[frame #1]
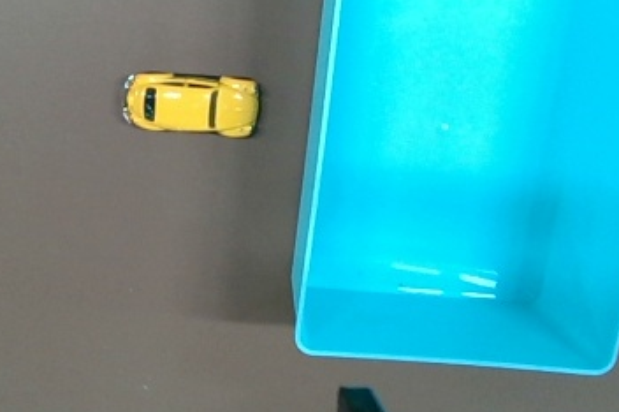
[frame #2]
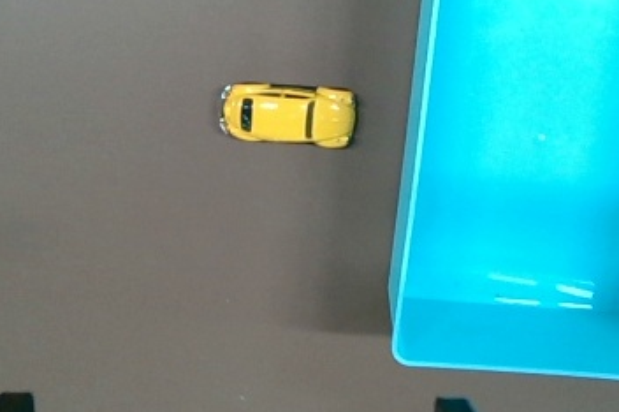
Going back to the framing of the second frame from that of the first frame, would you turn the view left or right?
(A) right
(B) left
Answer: (B)
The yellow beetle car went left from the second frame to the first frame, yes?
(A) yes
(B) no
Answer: (A)
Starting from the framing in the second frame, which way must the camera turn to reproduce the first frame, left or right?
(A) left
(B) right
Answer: (B)
